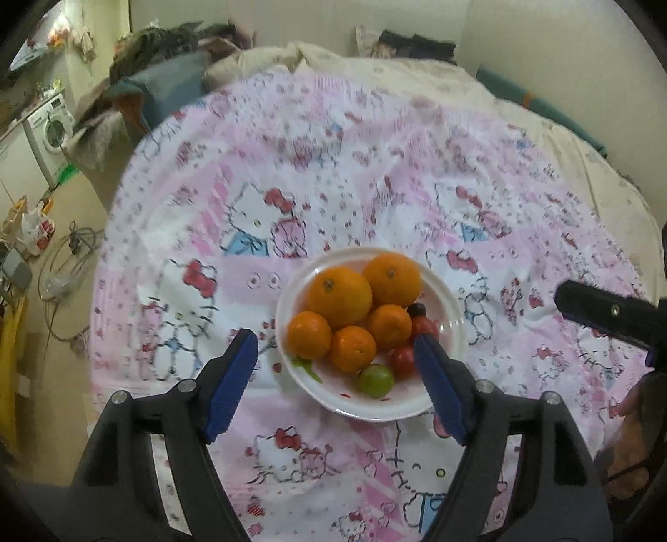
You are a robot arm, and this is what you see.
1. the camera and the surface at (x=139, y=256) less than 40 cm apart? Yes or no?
Yes.
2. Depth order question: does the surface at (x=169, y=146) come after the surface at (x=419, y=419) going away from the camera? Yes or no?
Yes.
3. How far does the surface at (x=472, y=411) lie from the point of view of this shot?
6.2 cm.
